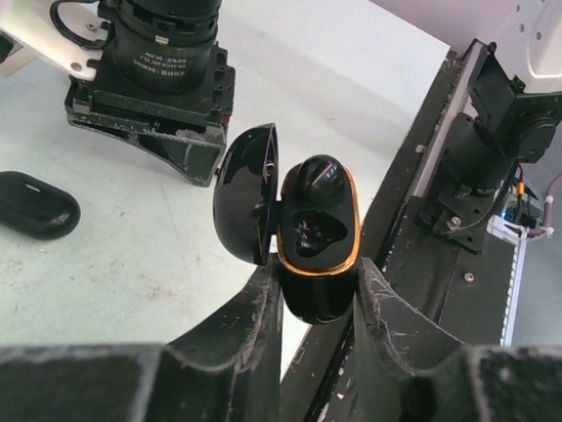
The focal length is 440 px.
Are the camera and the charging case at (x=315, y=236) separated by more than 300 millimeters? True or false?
False.
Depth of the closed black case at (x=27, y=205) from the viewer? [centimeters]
31.4 centimeters.
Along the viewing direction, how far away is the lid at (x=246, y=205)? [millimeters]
112 millimeters.
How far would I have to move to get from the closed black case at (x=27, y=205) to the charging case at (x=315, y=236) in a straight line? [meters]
0.264 meters.
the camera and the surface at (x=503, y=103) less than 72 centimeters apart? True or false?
True.
